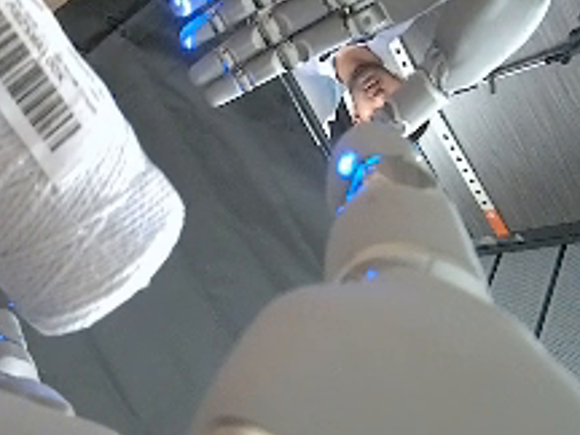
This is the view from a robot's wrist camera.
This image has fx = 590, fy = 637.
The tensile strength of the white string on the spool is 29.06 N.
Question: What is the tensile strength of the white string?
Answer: 29.06 N

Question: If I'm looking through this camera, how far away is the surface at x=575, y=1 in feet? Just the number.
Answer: 6.3

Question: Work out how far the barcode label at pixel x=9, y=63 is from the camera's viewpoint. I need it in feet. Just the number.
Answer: 0.4

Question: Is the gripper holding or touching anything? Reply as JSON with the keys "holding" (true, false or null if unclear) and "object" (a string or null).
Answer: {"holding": null, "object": null}

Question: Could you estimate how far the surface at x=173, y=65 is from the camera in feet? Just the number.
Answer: 3.0

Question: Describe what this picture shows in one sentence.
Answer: A close-up view past pale robotic fingers with blue lights shows a white wound spool on the left, a dark cloth-like surface, and a person's face in the background.

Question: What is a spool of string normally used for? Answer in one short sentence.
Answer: It supplies string for tying, wrapping or sewing things.

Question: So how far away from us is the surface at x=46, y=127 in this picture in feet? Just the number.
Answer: 0.4

